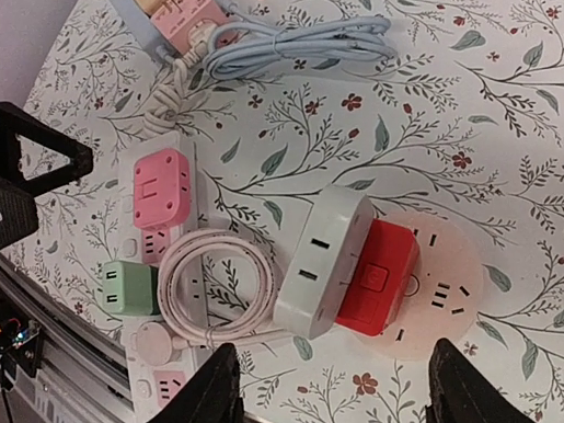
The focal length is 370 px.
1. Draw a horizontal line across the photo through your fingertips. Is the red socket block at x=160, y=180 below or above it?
Above
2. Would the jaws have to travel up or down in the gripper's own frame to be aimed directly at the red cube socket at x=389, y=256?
Down
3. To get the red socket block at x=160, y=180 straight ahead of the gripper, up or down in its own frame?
Down
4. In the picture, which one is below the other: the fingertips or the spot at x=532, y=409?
The spot at x=532, y=409
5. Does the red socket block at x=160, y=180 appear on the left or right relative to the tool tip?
Left
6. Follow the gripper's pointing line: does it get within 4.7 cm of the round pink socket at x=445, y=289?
Nope
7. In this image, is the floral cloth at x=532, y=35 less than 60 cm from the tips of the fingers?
Yep
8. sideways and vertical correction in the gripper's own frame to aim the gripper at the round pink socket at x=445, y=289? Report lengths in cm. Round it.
Right 7 cm, down 8 cm
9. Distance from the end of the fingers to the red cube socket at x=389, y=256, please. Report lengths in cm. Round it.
10 cm
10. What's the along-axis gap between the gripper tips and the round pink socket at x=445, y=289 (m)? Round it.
0.11 m
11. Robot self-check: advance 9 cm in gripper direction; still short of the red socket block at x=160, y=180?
Yep
